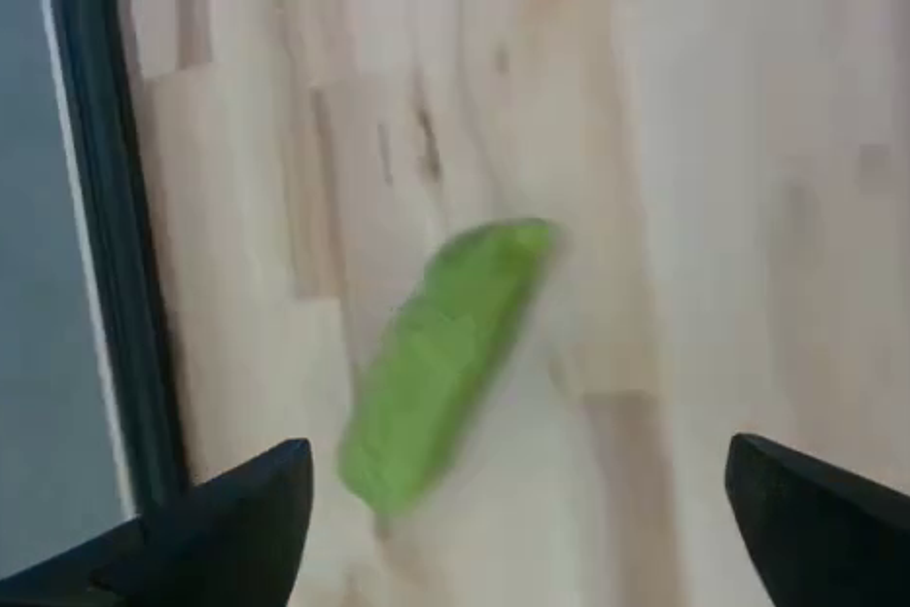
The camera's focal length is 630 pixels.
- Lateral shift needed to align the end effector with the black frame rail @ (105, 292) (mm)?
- From here, 181 mm left.
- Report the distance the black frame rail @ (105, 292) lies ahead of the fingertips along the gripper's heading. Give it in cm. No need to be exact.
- About 19 cm along the axis.
